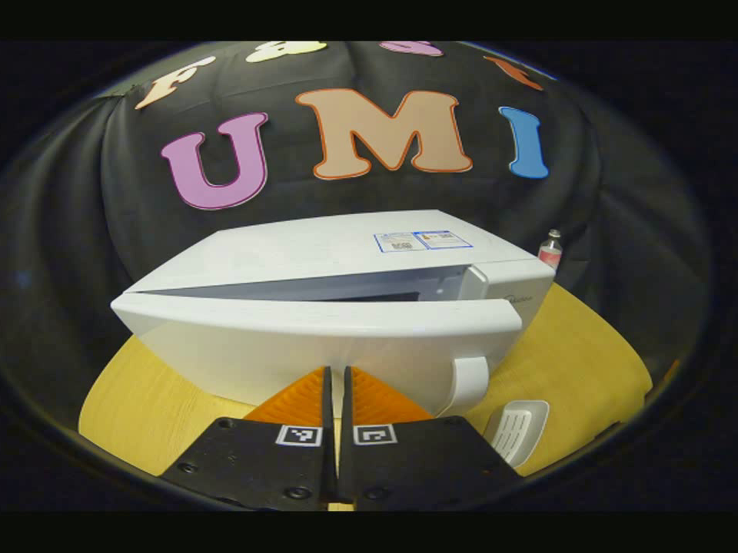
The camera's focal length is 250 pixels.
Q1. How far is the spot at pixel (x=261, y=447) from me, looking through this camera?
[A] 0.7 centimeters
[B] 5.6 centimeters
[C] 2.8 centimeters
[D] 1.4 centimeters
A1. B

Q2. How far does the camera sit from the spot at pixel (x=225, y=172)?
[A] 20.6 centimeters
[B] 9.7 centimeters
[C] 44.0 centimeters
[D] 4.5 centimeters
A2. C

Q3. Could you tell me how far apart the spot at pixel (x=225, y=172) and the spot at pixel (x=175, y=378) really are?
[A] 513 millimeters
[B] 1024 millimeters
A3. A

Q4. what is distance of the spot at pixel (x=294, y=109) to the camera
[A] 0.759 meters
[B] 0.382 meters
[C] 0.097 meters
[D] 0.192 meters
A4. B

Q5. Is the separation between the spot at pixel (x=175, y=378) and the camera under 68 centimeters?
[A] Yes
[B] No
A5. A

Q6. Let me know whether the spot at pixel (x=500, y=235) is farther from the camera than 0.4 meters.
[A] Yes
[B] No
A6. A

